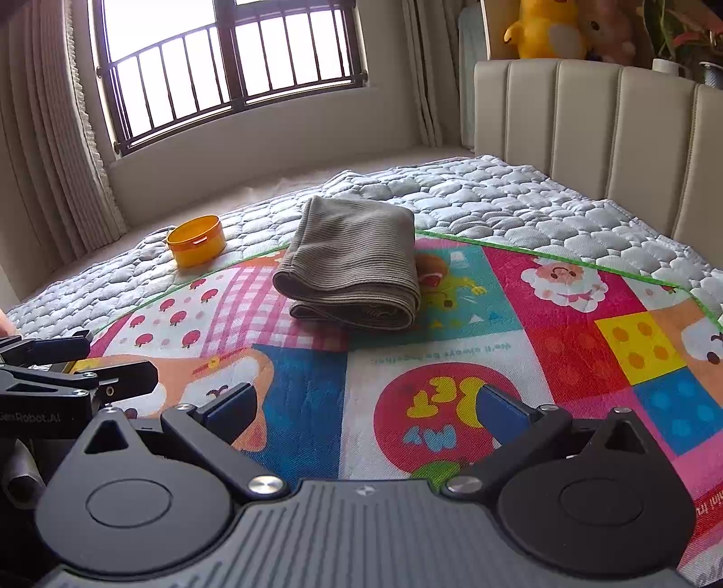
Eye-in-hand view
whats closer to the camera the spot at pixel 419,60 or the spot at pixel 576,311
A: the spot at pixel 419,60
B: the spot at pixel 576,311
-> B
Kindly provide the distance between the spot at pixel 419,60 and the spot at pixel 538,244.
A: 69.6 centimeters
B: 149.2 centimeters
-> B
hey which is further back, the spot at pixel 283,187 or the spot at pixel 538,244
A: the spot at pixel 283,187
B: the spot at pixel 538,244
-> A
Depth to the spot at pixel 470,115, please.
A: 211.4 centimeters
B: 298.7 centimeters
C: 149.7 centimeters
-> C
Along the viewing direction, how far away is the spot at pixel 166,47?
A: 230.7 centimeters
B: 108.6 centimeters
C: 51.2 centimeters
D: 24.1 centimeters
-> B
